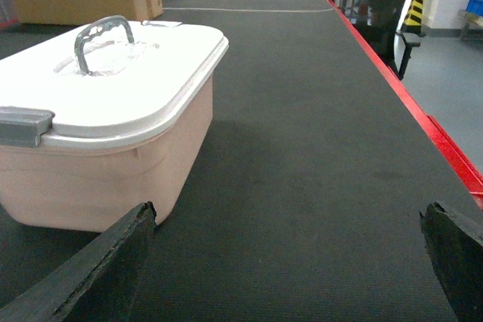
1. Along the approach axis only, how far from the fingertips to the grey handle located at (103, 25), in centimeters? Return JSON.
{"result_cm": 32.0}
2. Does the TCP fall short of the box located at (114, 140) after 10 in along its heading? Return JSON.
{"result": false}
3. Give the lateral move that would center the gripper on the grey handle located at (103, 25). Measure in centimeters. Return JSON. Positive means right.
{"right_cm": -19.2}
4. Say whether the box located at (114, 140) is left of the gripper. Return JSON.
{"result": true}
